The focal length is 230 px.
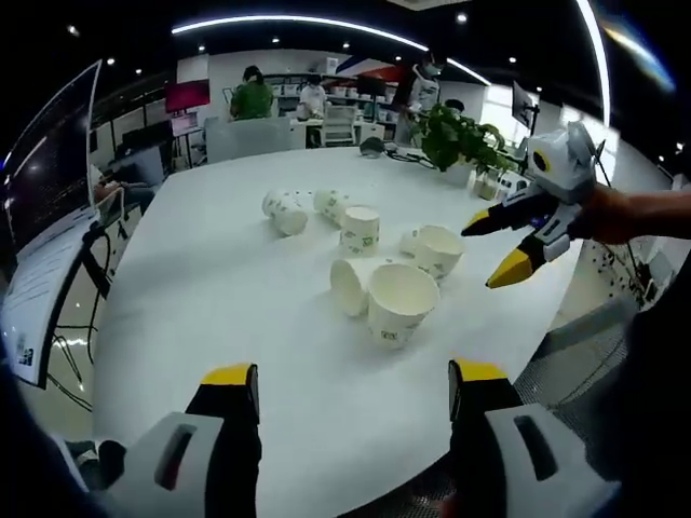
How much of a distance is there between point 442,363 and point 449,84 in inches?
281.56

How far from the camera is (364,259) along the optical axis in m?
0.282

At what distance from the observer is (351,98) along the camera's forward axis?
165.50 inches

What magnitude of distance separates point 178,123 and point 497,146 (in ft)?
9.847

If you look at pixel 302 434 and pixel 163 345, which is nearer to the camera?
pixel 302 434

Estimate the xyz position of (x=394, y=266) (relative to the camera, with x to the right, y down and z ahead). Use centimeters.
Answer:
(4.7, 0.7, 24.5)

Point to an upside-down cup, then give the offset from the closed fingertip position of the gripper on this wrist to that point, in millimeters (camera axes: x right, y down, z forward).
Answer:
[360,230], offset (16, -92, 205)

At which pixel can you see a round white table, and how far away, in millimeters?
(205,291), 296 millimeters

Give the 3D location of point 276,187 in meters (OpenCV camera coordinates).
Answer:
(-0.217, -0.211, 0.624)

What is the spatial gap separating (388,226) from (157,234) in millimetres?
555

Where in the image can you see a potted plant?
(459,135)

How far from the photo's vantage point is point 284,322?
0.275 meters

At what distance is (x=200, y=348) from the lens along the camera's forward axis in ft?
0.736

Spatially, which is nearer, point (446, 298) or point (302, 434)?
point (302, 434)

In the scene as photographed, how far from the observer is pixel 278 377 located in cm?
21.6

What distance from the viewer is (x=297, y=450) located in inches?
6.11

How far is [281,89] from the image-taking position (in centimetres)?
358.4

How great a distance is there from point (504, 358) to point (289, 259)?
366mm

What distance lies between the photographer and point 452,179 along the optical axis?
2.598ft

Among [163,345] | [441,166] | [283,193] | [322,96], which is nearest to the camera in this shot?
[163,345]
